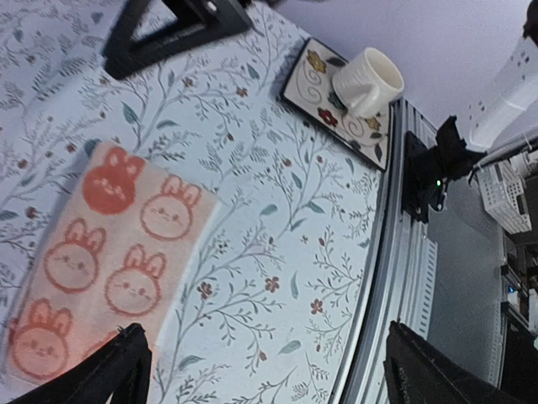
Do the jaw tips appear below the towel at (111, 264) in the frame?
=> yes
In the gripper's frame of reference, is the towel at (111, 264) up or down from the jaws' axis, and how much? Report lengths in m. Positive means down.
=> 0.061
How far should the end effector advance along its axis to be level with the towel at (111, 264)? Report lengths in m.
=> 0.112
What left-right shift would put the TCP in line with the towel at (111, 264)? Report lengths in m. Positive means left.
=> 0.136
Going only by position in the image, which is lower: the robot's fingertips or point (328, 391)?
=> point (328, 391)
